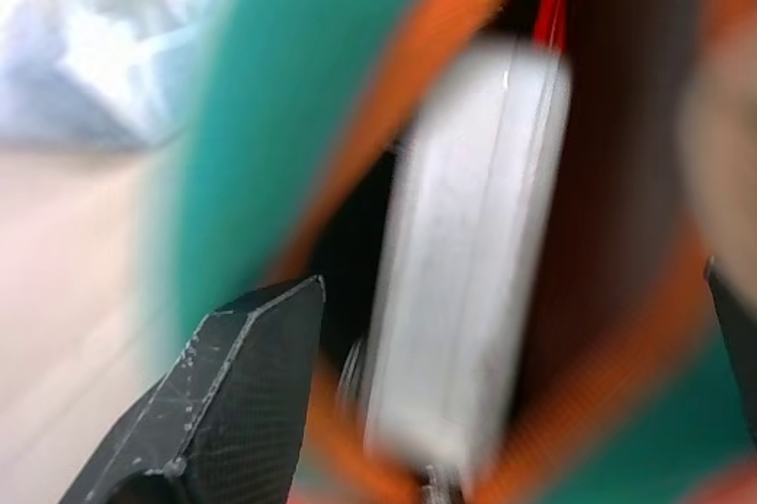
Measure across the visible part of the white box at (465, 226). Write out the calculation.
Real size ≈ 7.5 cm
Edge pixels: (418, 467), (502, 39)
Size in pixels = √((502 - 418)² + (467 - 39)²) = 436 px
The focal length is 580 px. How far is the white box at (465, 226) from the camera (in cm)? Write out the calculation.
Depth = focal length · real size / size in pixels = 580 · 7.5 / 436 = 10.0 cm
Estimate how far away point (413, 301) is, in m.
0.099
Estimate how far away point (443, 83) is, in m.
0.087
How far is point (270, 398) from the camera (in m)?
0.075
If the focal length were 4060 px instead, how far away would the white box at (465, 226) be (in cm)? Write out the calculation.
Depth = focal length · real size / size in pixels = 4060 · 7.5 / 436 = 69.8 cm
